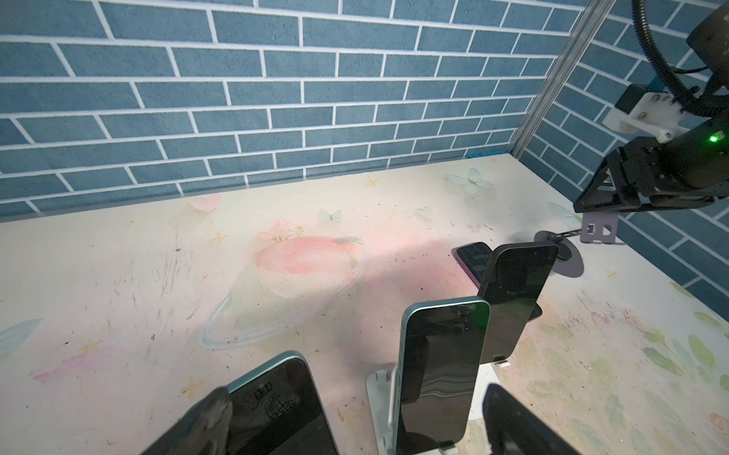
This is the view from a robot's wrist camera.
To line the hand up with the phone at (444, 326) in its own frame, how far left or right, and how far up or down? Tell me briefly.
Go 6.9 cm right and 4.7 cm down.

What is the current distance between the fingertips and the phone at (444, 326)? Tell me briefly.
12.0 cm away.

